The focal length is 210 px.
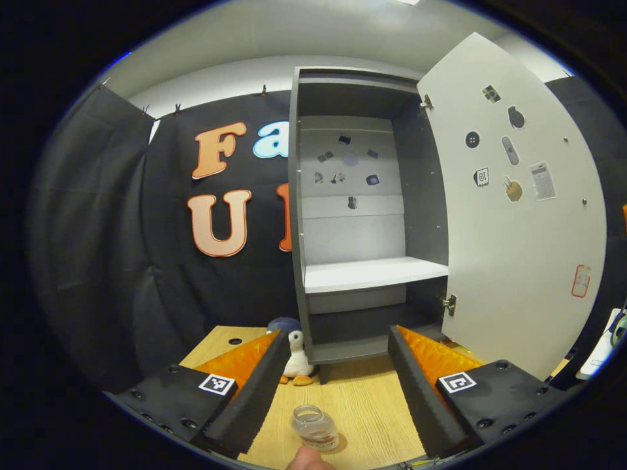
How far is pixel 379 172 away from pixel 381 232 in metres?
0.250

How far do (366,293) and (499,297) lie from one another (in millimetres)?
446

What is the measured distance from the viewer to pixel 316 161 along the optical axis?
0.687 metres

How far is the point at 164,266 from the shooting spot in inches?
31.91

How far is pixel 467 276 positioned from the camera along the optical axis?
0.347 m

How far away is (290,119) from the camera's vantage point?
387mm

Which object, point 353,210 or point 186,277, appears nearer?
point 353,210

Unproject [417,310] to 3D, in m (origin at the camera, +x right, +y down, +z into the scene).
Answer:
(0.326, 0.277, 0.568)

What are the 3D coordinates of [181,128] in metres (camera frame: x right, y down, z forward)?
(-0.777, -0.680, 0.868)

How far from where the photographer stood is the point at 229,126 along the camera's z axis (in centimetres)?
88.9

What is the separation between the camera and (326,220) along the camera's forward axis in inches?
26.58

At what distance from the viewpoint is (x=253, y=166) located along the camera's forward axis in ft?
2.883

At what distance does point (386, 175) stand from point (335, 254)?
14.42 inches

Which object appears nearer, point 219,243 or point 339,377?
point 339,377

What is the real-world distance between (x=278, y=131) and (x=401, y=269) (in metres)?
0.891

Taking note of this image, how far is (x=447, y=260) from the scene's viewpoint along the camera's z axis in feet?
1.402

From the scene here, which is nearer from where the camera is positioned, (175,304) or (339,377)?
(339,377)

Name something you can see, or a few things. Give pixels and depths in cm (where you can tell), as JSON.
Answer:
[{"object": "penguin toy", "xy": [296, 357], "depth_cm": 44.7}, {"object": "wooden table", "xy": [364, 399]}, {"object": "small clear lidless bottle", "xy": [314, 428]}, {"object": "grey cabinet", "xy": [364, 196], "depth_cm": 68.2}]
